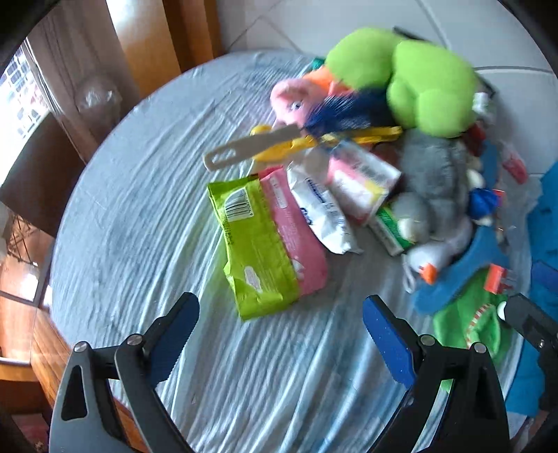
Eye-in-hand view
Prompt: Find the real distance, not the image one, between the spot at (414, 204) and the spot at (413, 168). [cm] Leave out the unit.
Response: 3.7

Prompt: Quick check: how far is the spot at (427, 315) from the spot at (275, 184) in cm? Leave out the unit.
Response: 23.9

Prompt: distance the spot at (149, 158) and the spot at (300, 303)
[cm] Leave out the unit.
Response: 29.7

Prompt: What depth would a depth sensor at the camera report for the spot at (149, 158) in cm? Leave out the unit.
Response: 27.4

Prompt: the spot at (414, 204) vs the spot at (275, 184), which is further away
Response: spot at (275, 184)

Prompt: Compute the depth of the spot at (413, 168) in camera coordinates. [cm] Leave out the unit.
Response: 17.7

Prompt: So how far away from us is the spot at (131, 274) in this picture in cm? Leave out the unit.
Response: 20.7

